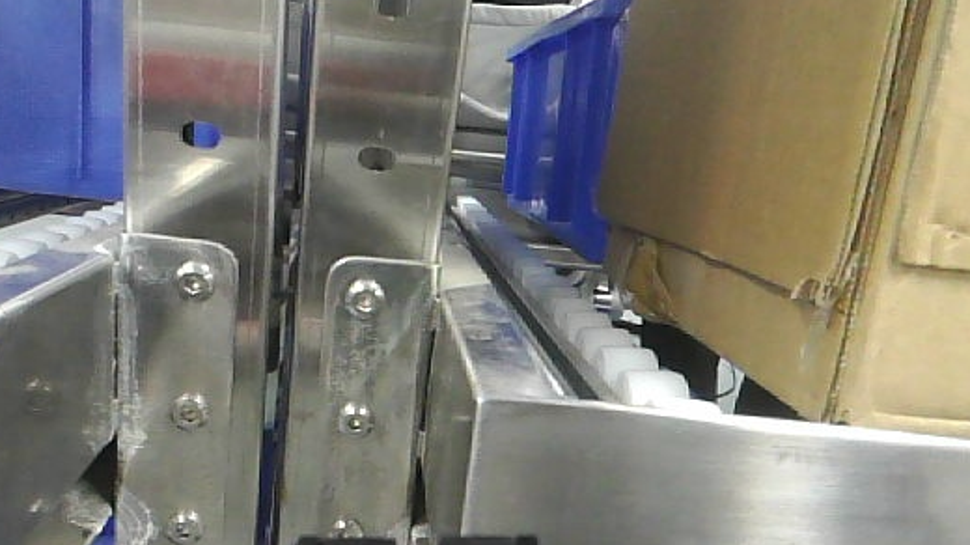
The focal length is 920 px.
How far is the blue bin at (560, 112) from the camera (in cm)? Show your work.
Actual size ≈ 17.3 cm
Edges: (550, 232), (570, 13)
Apparent size = sqrt((570 - 550)^2 + (232 - 13)^2) = 220 px
Depth = focal length * actual size / apparent size = 920 * 17.3 / 220 = 72.3 cm
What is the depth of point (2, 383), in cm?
23.4
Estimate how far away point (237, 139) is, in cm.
30.3
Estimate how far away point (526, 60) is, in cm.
89.0
